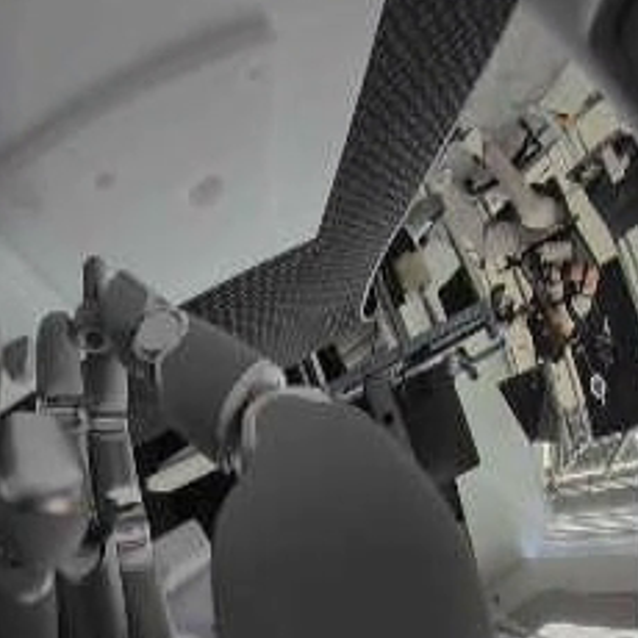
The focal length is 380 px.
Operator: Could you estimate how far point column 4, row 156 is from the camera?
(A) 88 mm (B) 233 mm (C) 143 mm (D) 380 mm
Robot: A
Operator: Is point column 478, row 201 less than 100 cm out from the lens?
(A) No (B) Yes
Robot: A
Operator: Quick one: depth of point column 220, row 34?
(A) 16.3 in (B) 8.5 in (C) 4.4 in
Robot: C
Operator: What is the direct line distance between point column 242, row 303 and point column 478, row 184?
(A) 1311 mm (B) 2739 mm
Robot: B
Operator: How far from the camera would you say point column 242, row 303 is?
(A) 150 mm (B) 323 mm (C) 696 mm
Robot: B
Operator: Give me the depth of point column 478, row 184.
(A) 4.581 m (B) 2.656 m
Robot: B
